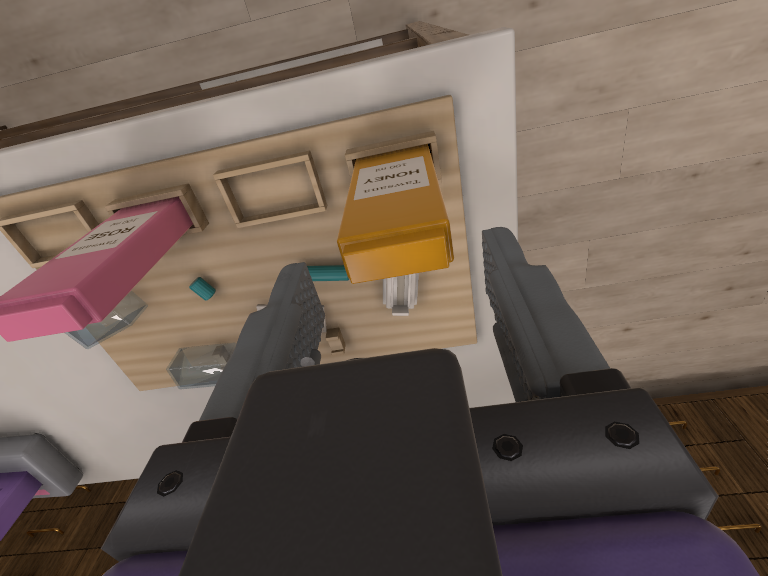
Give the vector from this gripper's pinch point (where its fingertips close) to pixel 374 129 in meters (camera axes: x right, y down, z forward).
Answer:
(-0.012, -0.101, 0.105)

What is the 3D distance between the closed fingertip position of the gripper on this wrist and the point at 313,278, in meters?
0.17

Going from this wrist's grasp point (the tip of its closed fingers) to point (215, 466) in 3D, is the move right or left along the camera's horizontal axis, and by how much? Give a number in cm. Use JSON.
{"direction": "left", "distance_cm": 3.7}

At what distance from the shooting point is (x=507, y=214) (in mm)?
306

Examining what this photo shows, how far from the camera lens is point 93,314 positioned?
19.7 cm

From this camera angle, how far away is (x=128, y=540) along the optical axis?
6.5cm

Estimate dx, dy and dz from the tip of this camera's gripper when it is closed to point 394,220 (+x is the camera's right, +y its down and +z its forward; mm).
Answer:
(-1, -25, 17)

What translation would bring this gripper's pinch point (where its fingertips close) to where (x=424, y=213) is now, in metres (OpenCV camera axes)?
(0.013, -0.028, 0.016)

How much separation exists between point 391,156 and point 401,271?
115 mm

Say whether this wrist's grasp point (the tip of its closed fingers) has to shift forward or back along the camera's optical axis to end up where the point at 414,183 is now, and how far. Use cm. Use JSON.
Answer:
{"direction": "forward", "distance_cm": 4.8}

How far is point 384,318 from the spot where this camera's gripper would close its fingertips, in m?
0.20

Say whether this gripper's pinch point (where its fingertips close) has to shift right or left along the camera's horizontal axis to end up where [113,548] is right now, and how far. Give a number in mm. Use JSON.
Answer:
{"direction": "left", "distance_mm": 50}

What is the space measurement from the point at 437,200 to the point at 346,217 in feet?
0.14

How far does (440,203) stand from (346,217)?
0.04 m

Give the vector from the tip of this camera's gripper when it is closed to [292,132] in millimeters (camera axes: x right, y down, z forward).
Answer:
(-67, -100, 108)

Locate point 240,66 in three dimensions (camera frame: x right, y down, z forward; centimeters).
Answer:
(-36.2, -55.8, 98.8)

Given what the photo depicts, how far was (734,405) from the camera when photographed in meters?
1.45

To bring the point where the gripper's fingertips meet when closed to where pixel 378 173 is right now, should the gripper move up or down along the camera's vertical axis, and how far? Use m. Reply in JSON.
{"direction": "up", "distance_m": 0.063}

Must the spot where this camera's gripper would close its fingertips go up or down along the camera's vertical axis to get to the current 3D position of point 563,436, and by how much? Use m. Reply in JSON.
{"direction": "down", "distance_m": 0.029}

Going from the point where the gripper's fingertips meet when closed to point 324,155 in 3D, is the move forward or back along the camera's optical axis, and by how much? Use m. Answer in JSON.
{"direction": "forward", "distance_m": 0.116}
